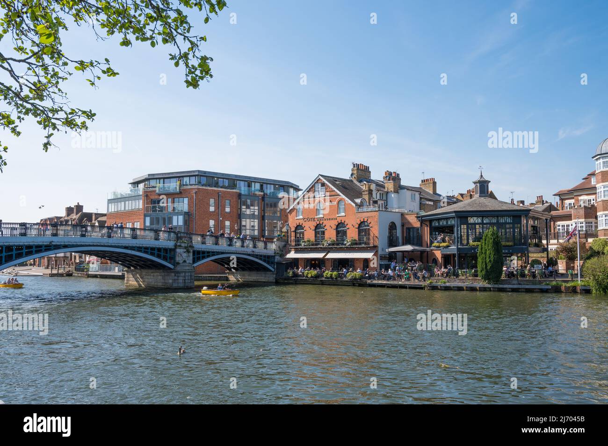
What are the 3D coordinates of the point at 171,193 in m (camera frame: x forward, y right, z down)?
(72.19, -21.13, -4.73)

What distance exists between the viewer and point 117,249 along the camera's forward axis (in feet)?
138

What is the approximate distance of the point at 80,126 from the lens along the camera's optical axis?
10.2 m

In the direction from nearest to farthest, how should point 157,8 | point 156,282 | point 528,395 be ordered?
point 157,8 → point 528,395 → point 156,282

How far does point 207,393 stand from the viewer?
1345 centimetres

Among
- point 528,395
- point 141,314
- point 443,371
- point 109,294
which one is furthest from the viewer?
point 109,294

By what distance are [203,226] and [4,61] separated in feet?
210

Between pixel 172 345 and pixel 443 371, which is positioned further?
pixel 172 345

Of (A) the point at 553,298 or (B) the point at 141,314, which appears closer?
(B) the point at 141,314

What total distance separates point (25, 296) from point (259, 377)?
37962 millimetres

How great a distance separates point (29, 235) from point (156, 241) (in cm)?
1364

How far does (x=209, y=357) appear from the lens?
17.7 m

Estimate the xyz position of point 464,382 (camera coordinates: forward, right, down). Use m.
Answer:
(14.38, 5.09, 5.06)

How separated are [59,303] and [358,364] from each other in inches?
1170

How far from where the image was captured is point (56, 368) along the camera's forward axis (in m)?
16.2

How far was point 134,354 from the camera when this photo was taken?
721 inches

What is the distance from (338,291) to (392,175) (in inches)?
1000

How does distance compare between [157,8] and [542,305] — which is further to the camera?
[542,305]

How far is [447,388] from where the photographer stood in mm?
13727

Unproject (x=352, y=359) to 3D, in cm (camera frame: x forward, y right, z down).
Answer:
(1739, 186, 523)

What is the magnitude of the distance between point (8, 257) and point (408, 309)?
96.6 ft

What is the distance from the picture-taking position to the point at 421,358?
17.2 metres

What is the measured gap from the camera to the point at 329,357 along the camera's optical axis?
17672 millimetres
